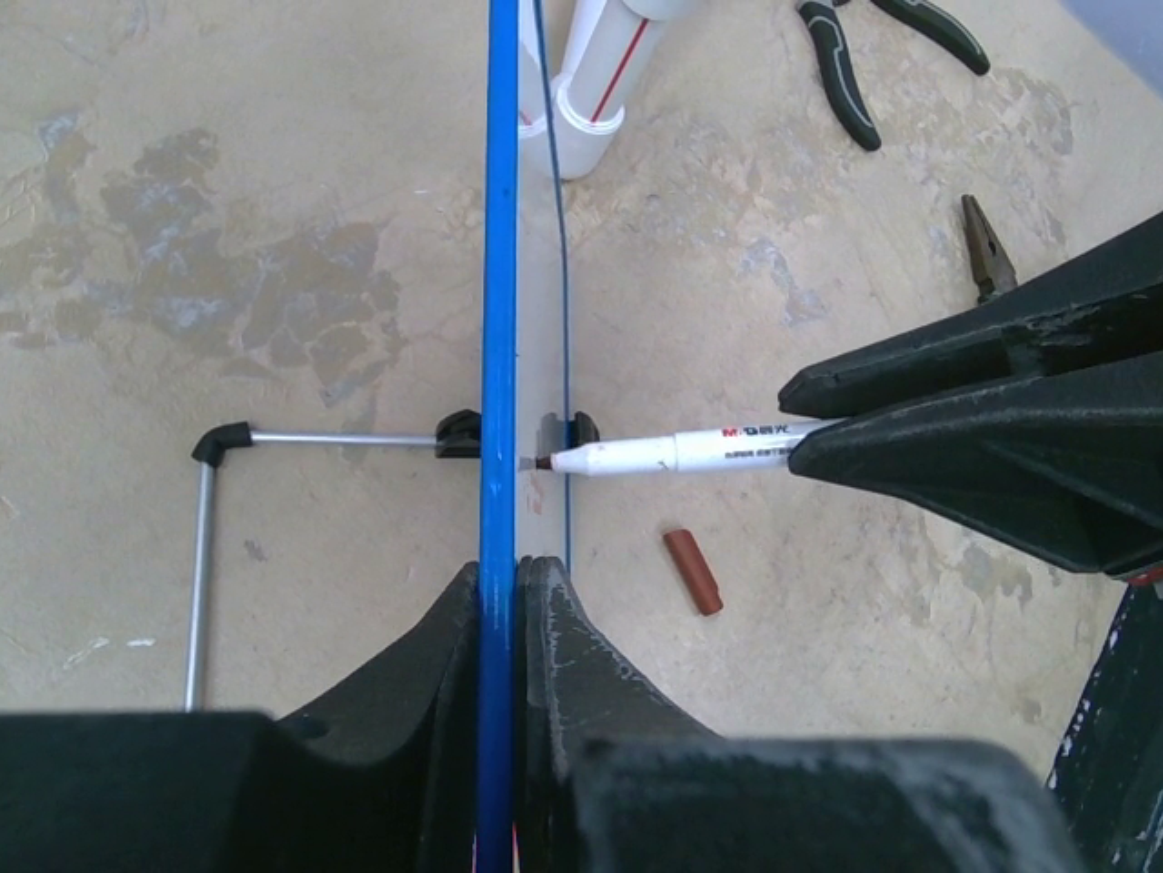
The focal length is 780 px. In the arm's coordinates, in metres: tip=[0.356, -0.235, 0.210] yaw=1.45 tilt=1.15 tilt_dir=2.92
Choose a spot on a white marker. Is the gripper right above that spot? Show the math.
White marker: at (676, 448)
Going straight down, the gripper lands at: (431, 633)
Gap right in the image ≈ 0.039 m
Gap up in the image ≈ 0.031 m
Image right, in the arm's axes = (cos(yaw), sin(yaw)) = (cos(1.45), sin(1.45)) = (0.121, 0.993)
Image up, in the arm's axes = (-sin(yaw), cos(yaw)) = (-0.993, 0.121)
Move = gap right × image right + gap up × image up = 0.039 × (0.121, 0.993) + 0.031 × (-0.993, 0.121) = (-0.026, 0.042) m
New position = tip + move = (0.356, -0.235) + (-0.026, 0.042) = (0.330, -0.193) m
Distance to move = √((-0.026)² + 0.042²) = 0.049 m
Lined up (within 0.02 m)? 0.049 ≥ 0.02, so no
